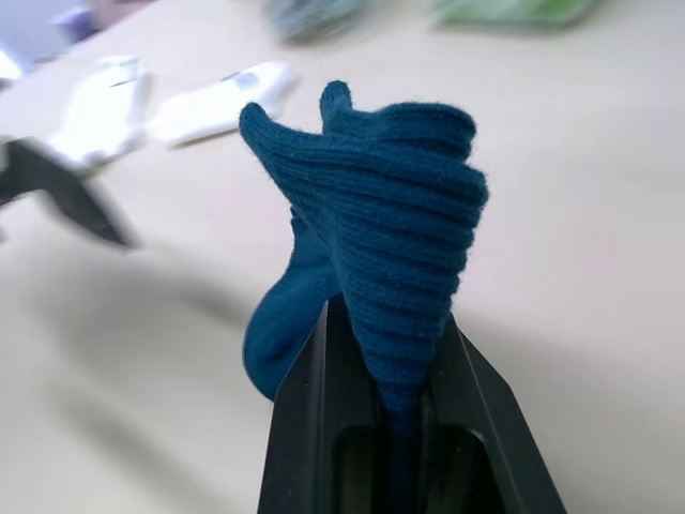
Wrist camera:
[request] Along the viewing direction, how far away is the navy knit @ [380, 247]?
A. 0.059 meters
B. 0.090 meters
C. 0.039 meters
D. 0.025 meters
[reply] A.
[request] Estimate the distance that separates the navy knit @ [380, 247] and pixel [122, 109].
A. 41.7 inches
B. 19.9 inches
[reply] B.
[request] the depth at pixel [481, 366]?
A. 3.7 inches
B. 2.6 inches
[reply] B.
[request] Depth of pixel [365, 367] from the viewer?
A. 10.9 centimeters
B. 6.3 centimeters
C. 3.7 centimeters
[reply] B.
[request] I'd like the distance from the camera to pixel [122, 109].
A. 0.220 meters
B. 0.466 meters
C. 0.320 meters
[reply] B.
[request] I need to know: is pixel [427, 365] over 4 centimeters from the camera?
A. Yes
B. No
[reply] A.
